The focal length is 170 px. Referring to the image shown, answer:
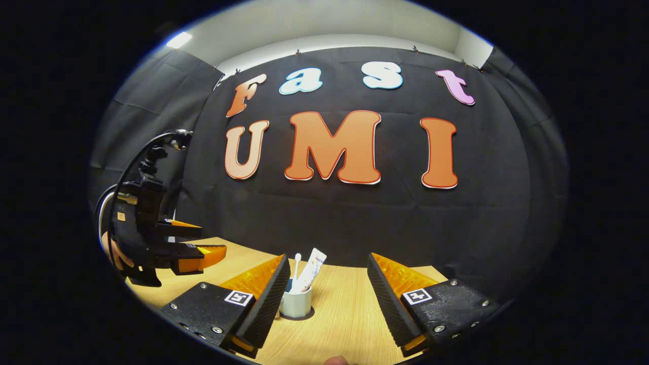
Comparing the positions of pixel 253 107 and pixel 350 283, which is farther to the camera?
pixel 253 107

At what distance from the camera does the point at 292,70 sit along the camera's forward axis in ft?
2.119

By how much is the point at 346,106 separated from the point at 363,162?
269 millimetres

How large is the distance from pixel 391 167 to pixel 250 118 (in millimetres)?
708

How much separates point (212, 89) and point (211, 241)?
1191 mm

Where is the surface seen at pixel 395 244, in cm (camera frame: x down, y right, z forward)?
(23.4, 24.7, 51.8)

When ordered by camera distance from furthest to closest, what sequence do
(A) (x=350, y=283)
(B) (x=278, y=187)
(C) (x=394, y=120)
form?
(B) (x=278, y=187) > (C) (x=394, y=120) > (A) (x=350, y=283)

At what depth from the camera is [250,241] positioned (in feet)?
2.175

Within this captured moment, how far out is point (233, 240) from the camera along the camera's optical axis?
2.267ft

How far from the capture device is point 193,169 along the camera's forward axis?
72.3 cm

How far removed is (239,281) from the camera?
8.5 cm

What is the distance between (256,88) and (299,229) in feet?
2.911

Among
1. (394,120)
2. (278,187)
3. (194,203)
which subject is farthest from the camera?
(194,203)

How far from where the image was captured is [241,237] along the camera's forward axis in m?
0.674

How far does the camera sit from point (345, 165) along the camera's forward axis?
21.60 inches

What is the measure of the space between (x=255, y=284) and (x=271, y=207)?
57.9cm

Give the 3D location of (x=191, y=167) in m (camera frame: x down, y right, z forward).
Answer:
(-0.142, -0.819, 0.720)

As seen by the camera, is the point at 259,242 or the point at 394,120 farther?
the point at 259,242

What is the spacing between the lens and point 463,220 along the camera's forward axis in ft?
1.446

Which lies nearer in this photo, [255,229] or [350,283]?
[350,283]

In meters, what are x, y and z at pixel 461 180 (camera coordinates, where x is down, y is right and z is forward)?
(-0.031, 0.496, 0.443)

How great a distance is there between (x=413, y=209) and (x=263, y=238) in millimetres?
623

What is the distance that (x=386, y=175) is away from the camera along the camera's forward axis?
0.518 metres
